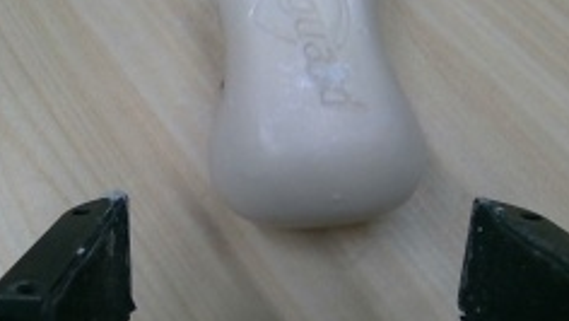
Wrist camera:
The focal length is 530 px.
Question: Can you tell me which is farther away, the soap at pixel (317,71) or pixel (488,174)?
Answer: pixel (488,174)

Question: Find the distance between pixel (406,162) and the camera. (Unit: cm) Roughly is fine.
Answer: ~12 centimetres

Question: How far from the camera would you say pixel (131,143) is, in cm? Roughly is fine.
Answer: ~14 centimetres

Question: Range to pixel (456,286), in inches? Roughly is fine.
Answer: ~5 inches

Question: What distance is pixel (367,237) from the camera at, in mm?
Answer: ~141 millimetres

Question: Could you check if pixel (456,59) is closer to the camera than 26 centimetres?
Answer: yes

